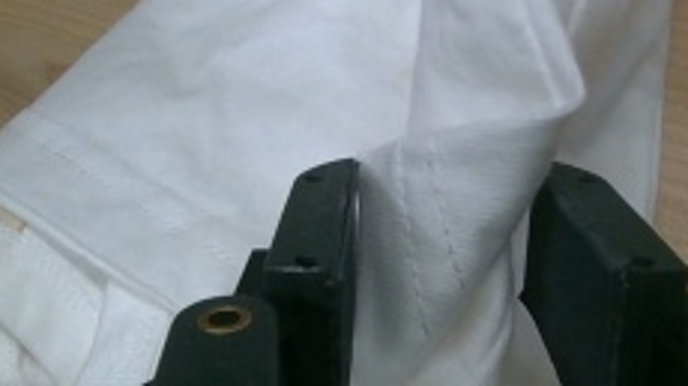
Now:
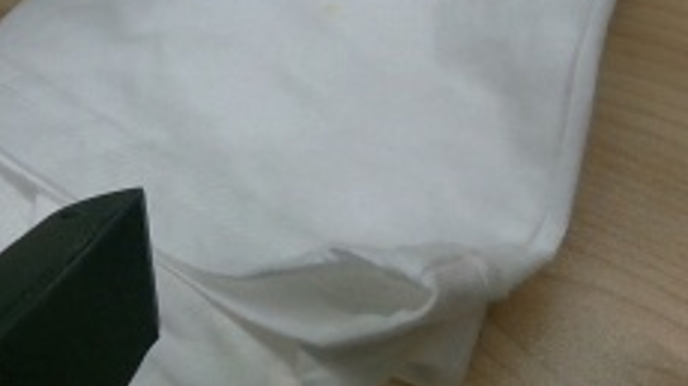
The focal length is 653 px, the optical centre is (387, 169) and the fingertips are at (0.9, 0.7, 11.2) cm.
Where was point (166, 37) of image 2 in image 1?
[228, 96]
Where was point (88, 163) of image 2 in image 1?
[154, 242]
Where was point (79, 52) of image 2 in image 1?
[136, 115]
